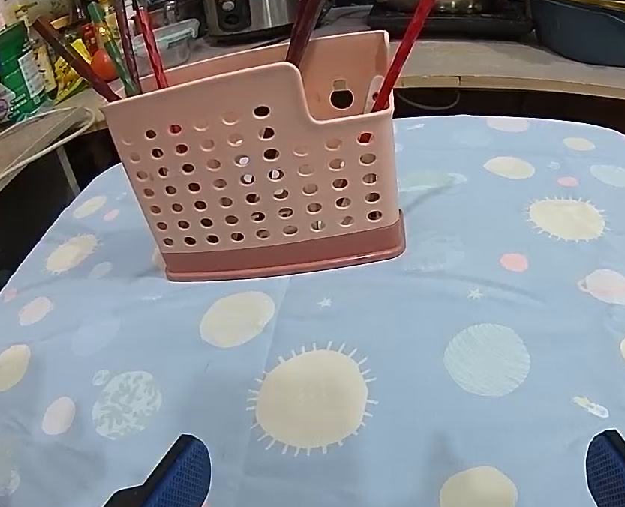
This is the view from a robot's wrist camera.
depth at the surface at column 530, row 244 (centimeters): 31
the surface at column 17, row 370 vs the surface at column 393, row 411 farther: surface at column 17, row 370
estimated depth of the surface at column 485, row 35 (centimeters): 69
the surface at column 455, row 384 depth (from camera) (centimeters): 23
the surface at column 43, row 118 distance from lens (centimeters): 66
camera-to-surface at column 614, row 293 distance (centimeters): 25
